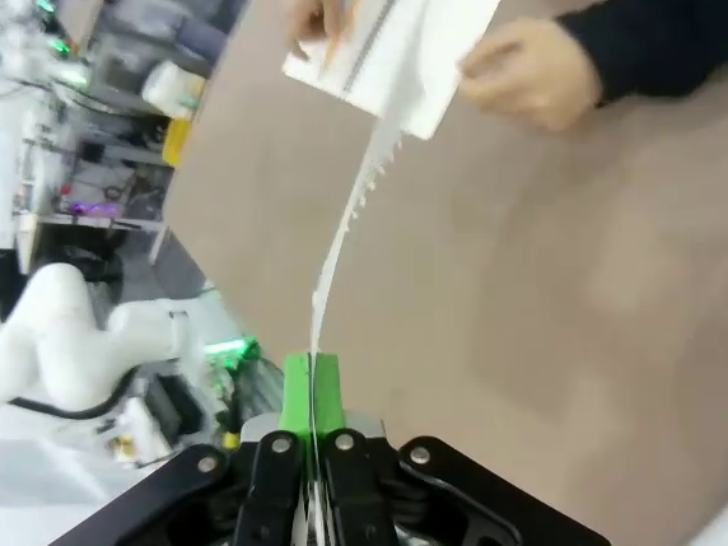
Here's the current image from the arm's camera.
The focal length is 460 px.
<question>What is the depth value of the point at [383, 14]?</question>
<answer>From the viewpoint of this photo, the point at [383, 14] is 0.507 m away.</answer>
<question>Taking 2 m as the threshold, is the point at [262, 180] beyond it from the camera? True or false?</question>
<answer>False</answer>
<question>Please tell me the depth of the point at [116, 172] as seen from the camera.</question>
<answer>The camera is separated from the point at [116, 172] by 2.509 m.</answer>
